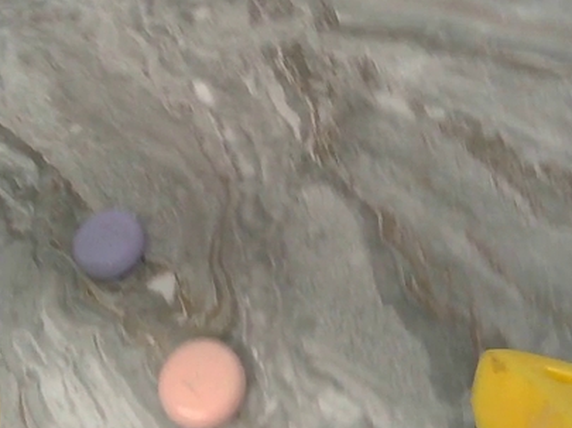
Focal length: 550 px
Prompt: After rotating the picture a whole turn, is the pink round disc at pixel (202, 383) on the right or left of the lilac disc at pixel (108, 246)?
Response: right

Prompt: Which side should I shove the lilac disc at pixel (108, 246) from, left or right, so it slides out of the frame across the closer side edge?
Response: right

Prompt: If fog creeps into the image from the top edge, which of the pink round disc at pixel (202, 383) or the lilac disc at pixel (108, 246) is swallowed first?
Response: the lilac disc

